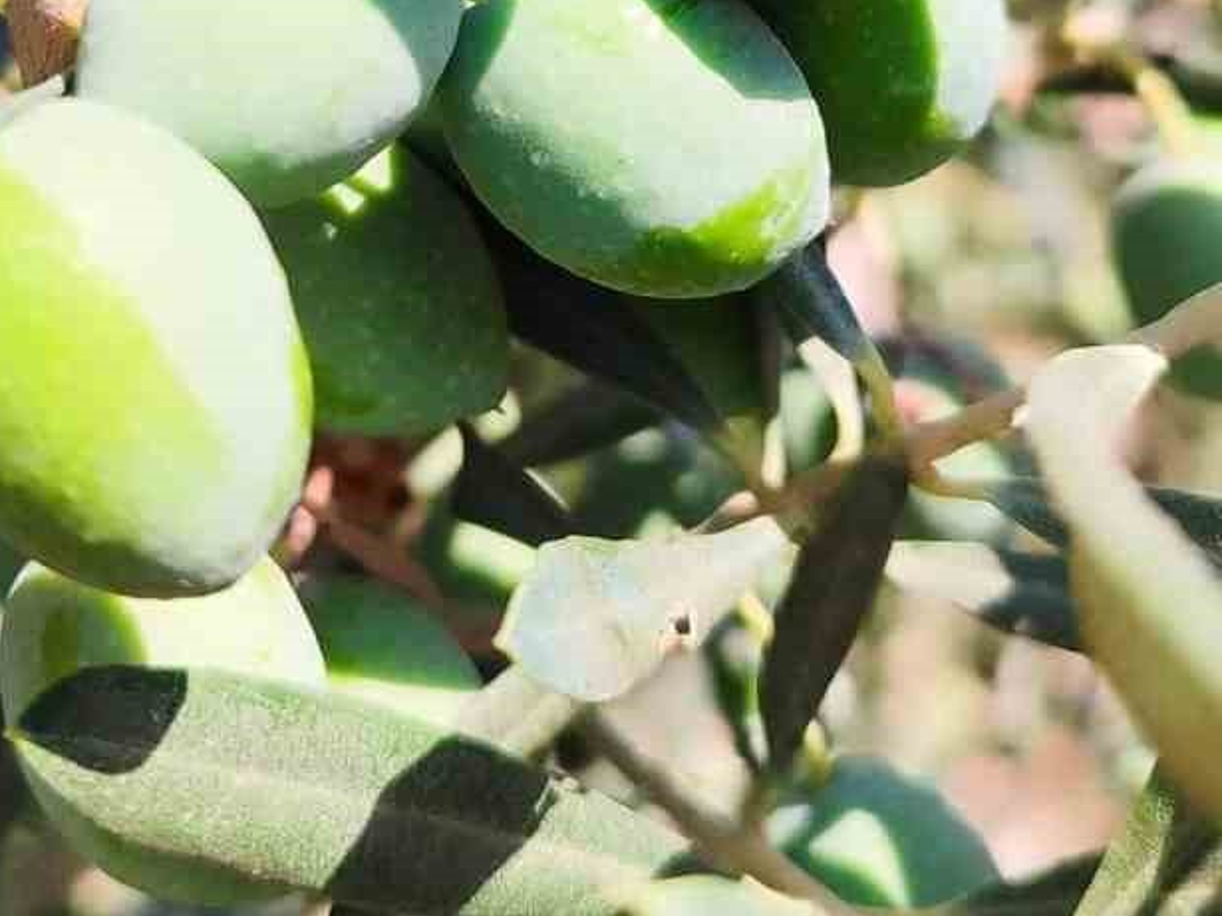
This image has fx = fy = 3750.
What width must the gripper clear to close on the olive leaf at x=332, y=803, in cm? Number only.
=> 1.0
